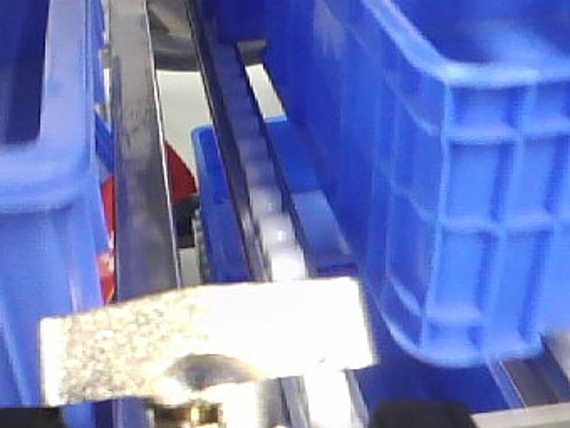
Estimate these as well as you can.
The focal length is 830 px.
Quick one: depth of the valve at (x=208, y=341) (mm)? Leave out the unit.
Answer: 121
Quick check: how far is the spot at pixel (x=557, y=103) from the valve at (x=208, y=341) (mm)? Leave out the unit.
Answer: 279
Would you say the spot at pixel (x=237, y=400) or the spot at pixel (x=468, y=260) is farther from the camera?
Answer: spot at pixel (x=468, y=260)
